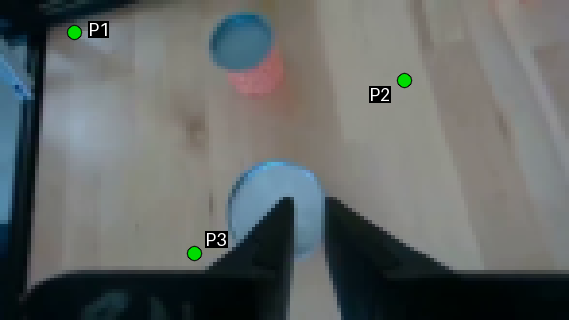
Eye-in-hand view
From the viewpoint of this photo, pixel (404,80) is 287 mm away.
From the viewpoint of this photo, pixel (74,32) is 398 mm away.
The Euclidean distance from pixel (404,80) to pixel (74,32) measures 438 mm.
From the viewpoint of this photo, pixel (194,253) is 294 mm away.
